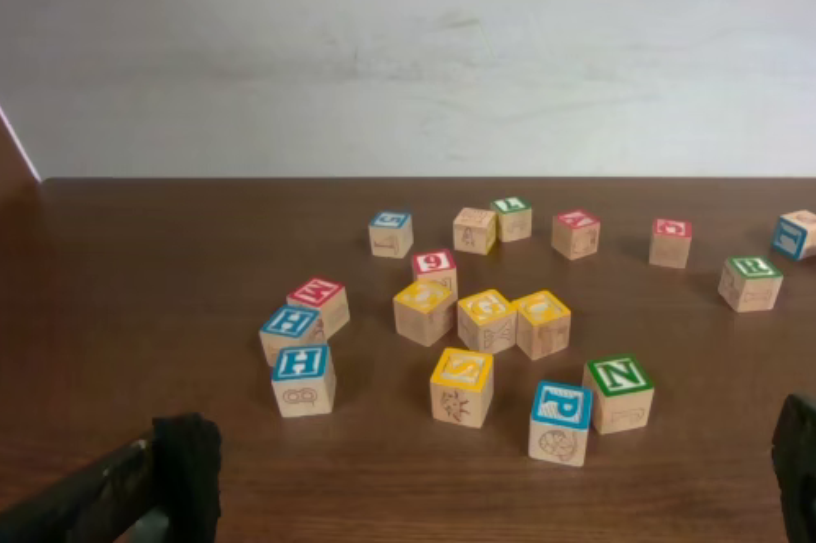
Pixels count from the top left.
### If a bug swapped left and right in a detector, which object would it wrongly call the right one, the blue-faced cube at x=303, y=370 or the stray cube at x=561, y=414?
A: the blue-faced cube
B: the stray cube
A

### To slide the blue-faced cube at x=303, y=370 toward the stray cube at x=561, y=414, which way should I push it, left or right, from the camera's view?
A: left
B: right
B

